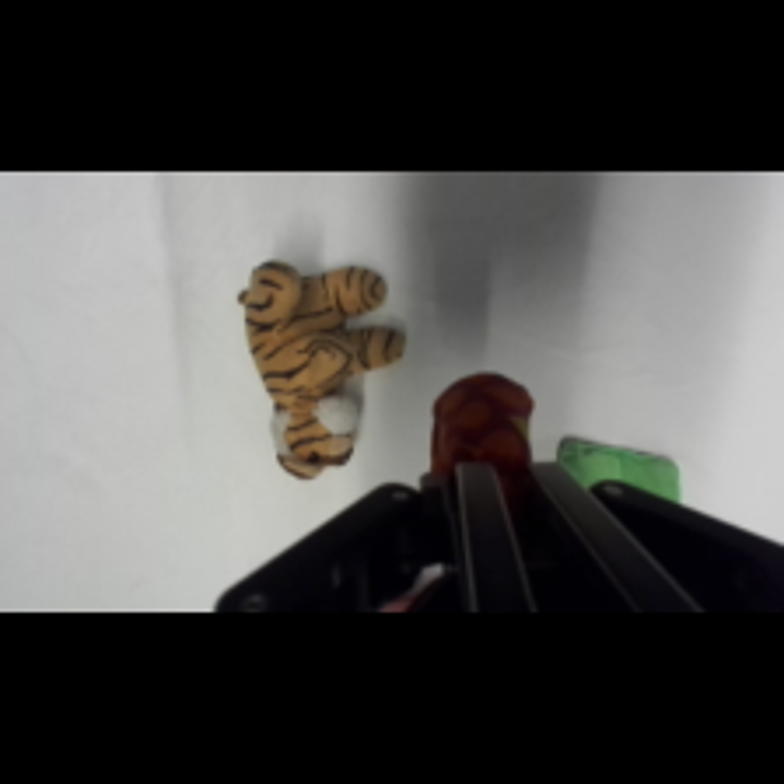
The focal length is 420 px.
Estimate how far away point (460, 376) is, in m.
0.299
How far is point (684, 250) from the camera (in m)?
0.271
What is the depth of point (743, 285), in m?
0.273
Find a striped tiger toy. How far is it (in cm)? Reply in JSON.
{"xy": [313, 362], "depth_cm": 23.9}
